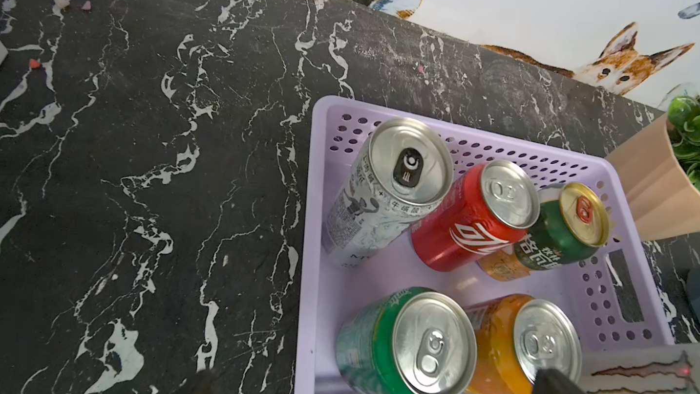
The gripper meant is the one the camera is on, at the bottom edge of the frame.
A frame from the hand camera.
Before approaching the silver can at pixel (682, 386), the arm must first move 19.5 cm right and 10.8 cm down.
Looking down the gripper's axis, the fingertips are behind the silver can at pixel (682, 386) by 7.5 cm.
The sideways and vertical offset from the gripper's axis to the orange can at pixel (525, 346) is 9.2 cm right and 8.3 cm down.
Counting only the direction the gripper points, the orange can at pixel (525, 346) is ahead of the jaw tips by 8.4 cm.
